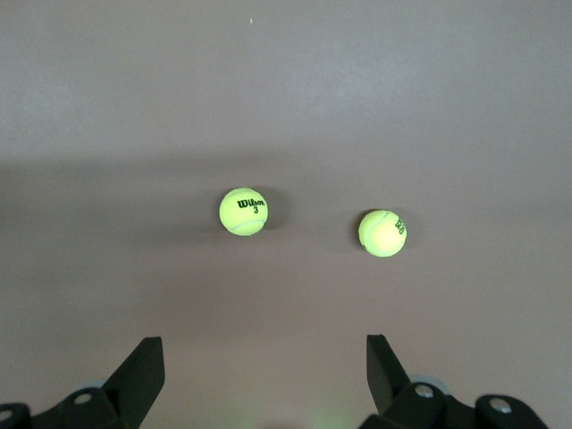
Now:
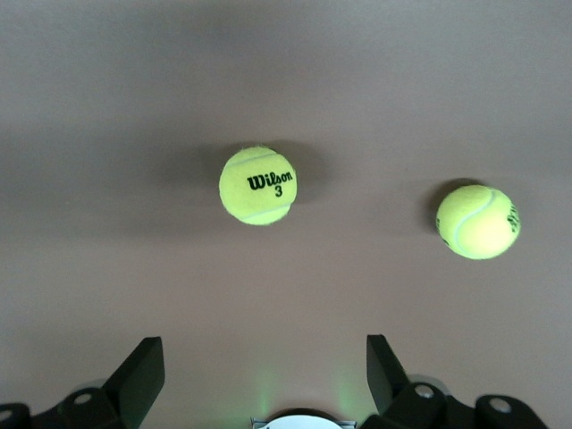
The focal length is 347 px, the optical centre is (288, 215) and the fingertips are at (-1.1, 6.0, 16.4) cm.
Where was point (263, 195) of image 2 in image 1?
[246, 211]
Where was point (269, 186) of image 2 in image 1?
[250, 206]
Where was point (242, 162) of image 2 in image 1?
[234, 193]
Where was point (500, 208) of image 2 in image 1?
[391, 219]
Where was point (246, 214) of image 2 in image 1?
[234, 225]
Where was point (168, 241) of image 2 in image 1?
[178, 257]
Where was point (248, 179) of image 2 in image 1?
[237, 201]
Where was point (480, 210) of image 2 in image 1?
[379, 221]
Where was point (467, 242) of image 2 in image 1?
[375, 242]
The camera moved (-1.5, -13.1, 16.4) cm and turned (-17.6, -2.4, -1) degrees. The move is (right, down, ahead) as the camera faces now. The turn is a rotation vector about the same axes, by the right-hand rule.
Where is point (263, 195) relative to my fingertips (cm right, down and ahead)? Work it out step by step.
Match in image 1: (246, 211)
Lens distortion: small
Without the rotation = (246, 211) rotated by (17.6, 2.4, 1) degrees = (260, 100)
Disparity in y = 100 - 195 = -95 px
Pixels from centre = 100 - 215 = -115 px
Depth = (focal length * move down - pixels from centre * move ahead) / disparity = (347 * (-13.1) - (-115) * 16.4) / (-95) = (-4545.7 - (-1886)) / (-95) = -2659.7 / (-95) = 28.0 cm
Right of the camera = (x - centre x) * depth / focal length = (263 - 288) * 28.0 / 347 = -2.0 cm
Down from the camera = (y - centre y) * depth / focal length = (195 - 215) * 28.0 / 347 = -1.6 cm
From the fingertips = (right, down, depth) - fingertips = (-2.0, -1.6, 28.0) - (-1.1, 6.0, 16.4) = (-0.9, -7.6, 11.6) cm
Between the fingers? no
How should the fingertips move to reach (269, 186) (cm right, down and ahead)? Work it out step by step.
Match in image 1: (250, 206)
Lens distortion: small
Without the rotation = (250, 206) rotated by (17.6, 2.4, 1) degrees = (264, 95)
Disparity in y = 95 - 186 = -91 px
Pixels from centre = 95 - 215 = -120 px
Depth = (focal length * move down - pixels from centre * move ahead) / disparity = (347 * (-13.1) - (-120) * 16.4) / (-91) = (-4545.7 - (-1968)) / (-91) = -2577.7 / (-91) = 28.3 cm
Right of the camera = (x - centre x) * depth / focal length = (269 - 288) * 28.3 / 347 = -1.5 cm
Down from the camera = (y - centre y) * depth / focal length = (186 - 215) * 28.3 / 347 = -2.4 cm
From the fingertips = (right, down, depth) - fingertips = (-1.5, -2.4, 28.3) - (-1.1, 6.0, 16.4) = (-0.4, -8.4, 11.9) cm
Between the fingers? no
